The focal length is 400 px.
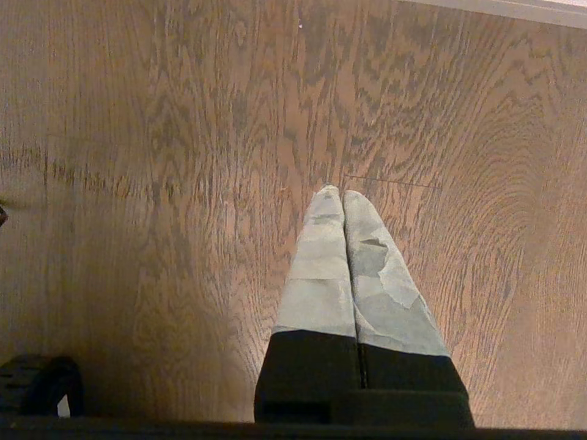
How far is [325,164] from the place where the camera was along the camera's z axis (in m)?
0.505

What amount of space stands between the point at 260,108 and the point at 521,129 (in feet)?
1.101

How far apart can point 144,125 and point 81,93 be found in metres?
0.086

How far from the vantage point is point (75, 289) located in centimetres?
54.0

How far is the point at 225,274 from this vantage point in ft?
1.747

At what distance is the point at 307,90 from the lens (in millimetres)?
489

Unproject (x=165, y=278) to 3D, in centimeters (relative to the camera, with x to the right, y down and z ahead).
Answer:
(-17.3, 7.9, 53.5)

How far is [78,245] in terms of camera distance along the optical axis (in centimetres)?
52.9

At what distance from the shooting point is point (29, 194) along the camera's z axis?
51.8 cm

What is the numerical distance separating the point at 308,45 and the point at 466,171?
0.257 meters

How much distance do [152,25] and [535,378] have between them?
70.9 cm

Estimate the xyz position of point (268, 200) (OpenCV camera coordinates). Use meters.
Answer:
(-0.032, -0.025, 0.514)

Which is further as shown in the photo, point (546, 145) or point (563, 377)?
point (563, 377)

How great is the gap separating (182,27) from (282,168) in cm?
20.9

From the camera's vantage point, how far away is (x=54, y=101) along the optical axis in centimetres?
49.6

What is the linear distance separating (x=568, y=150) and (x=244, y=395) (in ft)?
1.815

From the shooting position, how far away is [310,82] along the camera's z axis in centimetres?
48.8

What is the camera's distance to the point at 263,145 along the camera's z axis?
1.648ft

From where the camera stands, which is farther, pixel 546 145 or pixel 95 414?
pixel 95 414

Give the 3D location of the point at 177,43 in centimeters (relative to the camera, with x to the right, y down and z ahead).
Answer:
(-14.1, -21.6, 48.1)

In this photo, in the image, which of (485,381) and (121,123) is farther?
(485,381)
